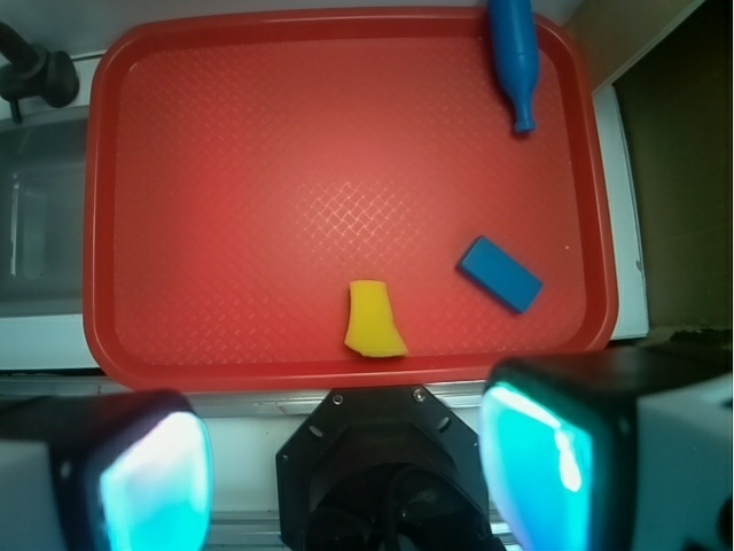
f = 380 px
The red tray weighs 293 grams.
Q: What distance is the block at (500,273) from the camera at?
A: Around 30.2cm.
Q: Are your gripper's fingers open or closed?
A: Open, with a wide gap
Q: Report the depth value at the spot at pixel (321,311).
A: Around 30.5cm.
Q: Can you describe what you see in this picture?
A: A red tray holds a blue bottle-shaped object, a blue rectangular block and a yellow piece with a flared end, with two glowing cyan gripper fingers in the foreground.
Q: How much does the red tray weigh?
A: 293 grams
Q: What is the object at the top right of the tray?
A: It is a blue object shaped like a bottle or bowling pin.
